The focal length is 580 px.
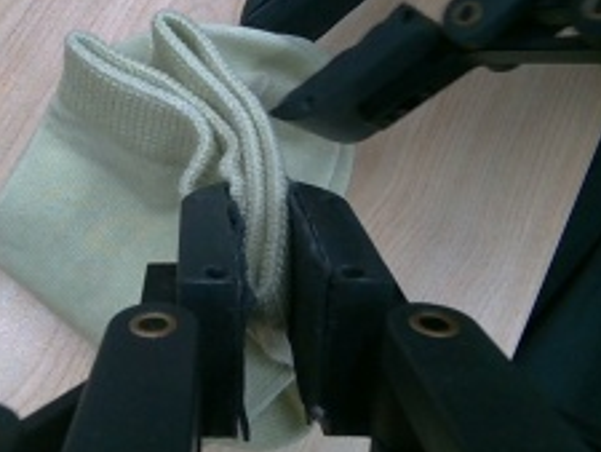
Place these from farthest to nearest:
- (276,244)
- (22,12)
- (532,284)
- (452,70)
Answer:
(532,284), (22,12), (452,70), (276,244)

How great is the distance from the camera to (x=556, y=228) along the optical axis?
19.6 cm

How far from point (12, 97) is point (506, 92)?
0.514 ft

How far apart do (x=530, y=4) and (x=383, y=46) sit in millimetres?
29

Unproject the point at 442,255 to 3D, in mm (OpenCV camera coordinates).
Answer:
(41, 9, 183)

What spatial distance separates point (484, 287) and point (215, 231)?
0.403 feet

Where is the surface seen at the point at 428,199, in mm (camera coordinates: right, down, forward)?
(38, -8, 186)

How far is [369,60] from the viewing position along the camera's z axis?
0.13 metres

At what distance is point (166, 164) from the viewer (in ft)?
0.33

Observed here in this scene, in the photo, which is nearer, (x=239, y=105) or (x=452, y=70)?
(x=239, y=105)

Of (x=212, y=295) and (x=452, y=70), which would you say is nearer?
(x=212, y=295)

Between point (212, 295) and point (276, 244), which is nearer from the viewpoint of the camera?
point (212, 295)

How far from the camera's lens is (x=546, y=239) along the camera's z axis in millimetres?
194

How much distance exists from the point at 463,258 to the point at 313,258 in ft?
0.38

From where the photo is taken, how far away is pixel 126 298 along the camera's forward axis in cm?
11.9

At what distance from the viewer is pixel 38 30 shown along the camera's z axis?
162 millimetres

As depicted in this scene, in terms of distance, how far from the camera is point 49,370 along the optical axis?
145 millimetres

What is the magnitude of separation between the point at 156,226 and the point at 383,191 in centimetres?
8.8

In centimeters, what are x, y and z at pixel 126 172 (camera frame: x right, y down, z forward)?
(-3.3, -1.0, 10.8)

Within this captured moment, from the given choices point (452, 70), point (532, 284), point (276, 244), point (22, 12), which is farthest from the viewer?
point (532, 284)

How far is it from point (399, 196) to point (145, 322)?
127mm

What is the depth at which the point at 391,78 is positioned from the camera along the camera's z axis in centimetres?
13.2

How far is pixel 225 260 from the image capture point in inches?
2.97
